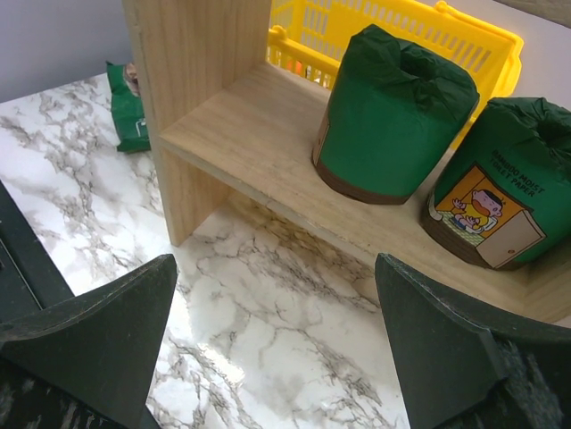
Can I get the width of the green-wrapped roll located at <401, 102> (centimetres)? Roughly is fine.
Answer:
Roughly 10cm.
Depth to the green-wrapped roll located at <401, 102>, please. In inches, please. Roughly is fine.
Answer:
Roughly 10in.
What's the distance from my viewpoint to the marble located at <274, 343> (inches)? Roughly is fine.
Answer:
Roughly 18in.
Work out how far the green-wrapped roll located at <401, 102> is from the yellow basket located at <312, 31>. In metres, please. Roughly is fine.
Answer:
Roughly 0.59m.
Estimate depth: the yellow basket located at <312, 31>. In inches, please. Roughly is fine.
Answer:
Roughly 29in.
